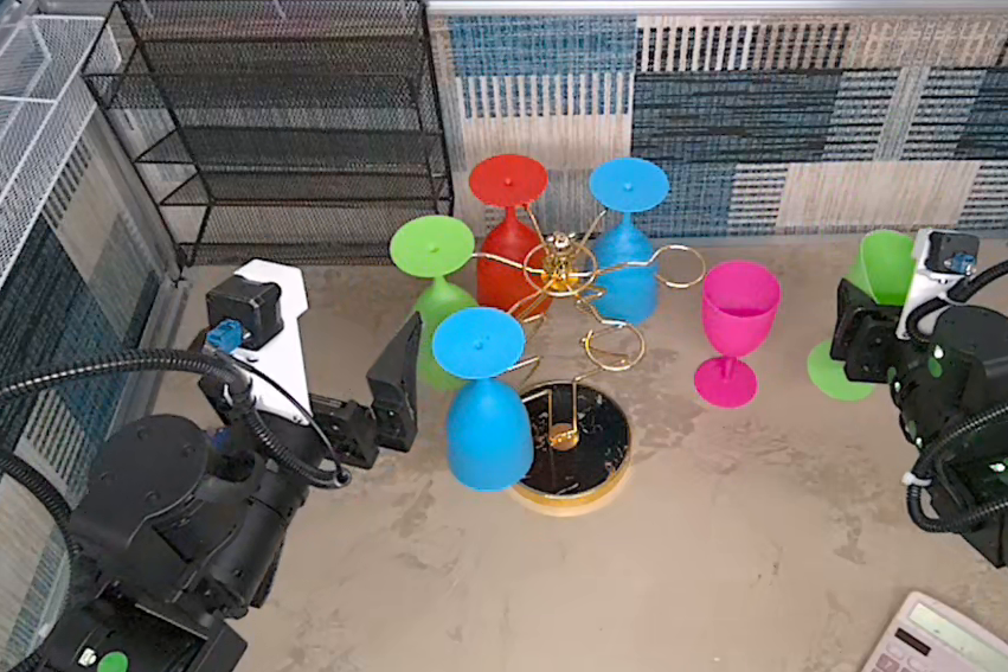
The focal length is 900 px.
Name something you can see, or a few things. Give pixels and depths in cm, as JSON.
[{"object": "magenta plastic wine glass", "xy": [739, 301], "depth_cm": 95.6}, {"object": "red plastic wine glass", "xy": [509, 269], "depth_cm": 79.7}, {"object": "pink calculator", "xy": [931, 665], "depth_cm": 84.5}, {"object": "black mesh shelf rack", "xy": [217, 108], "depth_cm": 109.0}]
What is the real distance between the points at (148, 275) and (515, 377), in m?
0.630
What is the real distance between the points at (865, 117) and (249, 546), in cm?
92.2
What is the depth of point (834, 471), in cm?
100.6
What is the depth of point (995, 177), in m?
1.196
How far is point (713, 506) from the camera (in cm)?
98.5
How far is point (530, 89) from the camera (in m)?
1.089
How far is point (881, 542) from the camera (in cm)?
95.4
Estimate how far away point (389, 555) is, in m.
0.950
